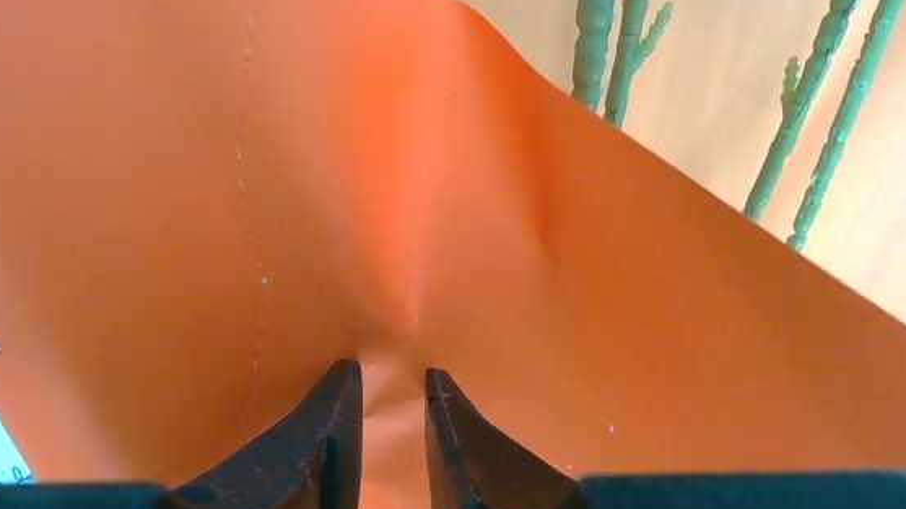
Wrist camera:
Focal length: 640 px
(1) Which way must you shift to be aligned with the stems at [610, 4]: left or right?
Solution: right
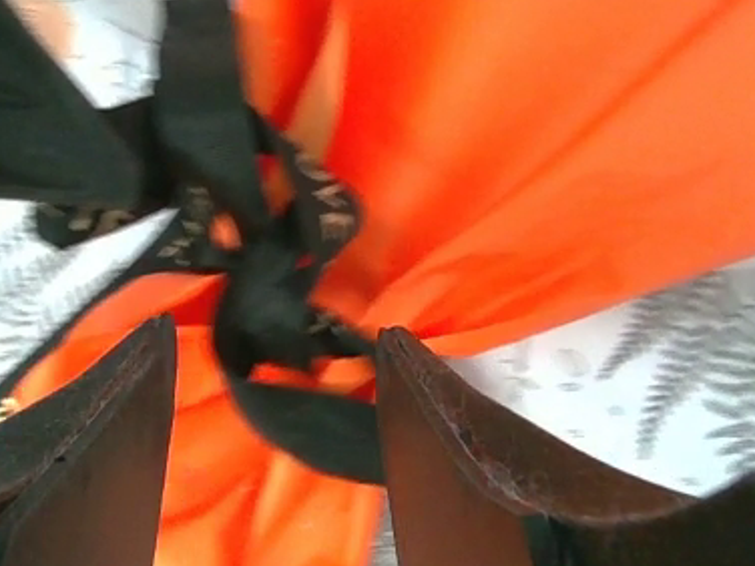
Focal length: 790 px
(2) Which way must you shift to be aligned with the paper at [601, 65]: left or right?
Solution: right
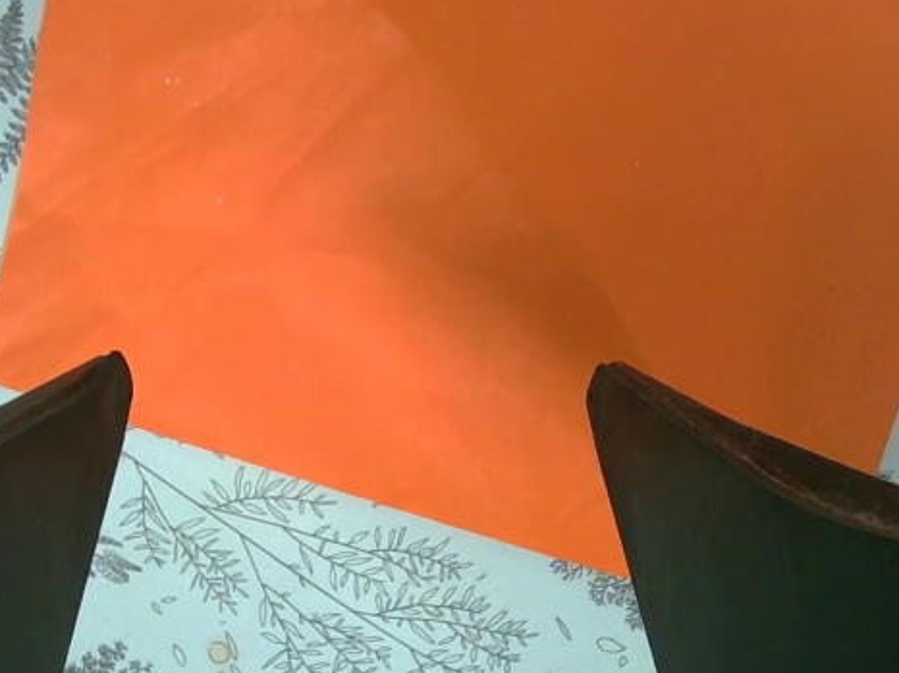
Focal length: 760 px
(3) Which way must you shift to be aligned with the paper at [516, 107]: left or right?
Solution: right
